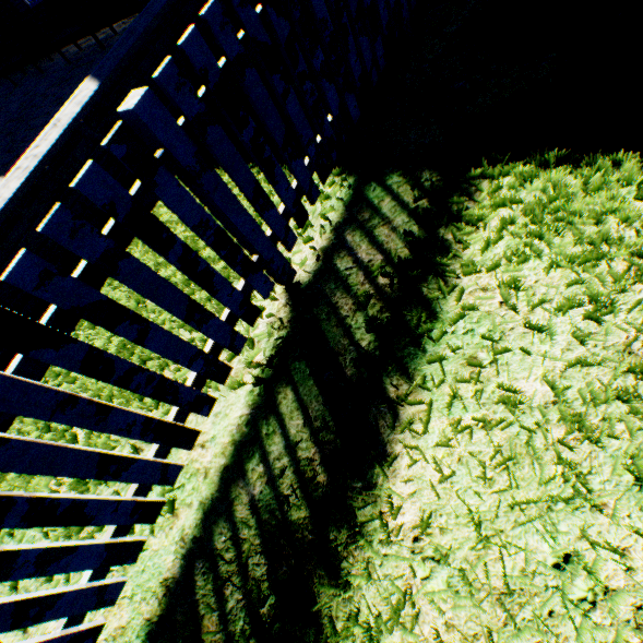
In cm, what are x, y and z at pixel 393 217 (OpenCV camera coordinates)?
(49, -71, 242)

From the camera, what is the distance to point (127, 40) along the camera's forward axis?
405 centimetres

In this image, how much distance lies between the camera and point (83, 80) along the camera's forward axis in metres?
7.43

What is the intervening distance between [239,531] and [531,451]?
4.97 ft

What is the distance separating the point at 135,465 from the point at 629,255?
2577 mm

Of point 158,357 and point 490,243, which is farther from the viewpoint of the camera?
point 158,357

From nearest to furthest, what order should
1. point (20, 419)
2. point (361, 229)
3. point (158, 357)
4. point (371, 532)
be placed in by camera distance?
1. point (371, 532)
2. point (361, 229)
3. point (158, 357)
4. point (20, 419)

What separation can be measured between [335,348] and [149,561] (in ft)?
5.46

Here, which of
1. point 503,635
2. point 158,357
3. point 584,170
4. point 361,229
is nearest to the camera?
point 503,635

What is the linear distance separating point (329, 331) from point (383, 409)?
611 millimetres

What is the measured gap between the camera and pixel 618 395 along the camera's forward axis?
148 centimetres

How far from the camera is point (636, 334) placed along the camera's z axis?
159cm

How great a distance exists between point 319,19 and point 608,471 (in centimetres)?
286

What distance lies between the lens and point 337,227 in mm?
2593

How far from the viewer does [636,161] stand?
6.18 feet

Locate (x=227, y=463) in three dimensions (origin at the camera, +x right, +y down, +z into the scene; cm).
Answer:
(-57, 86, 209)

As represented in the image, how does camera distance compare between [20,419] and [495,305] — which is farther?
[20,419]

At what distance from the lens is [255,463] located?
202 centimetres

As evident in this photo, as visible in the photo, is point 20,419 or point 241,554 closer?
point 241,554

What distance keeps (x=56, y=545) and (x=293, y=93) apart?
2.65 m

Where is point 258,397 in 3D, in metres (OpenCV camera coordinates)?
(-0.41, 0.49, 2.21)

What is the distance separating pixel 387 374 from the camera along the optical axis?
1.95 m

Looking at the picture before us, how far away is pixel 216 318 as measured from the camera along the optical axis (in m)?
1.98
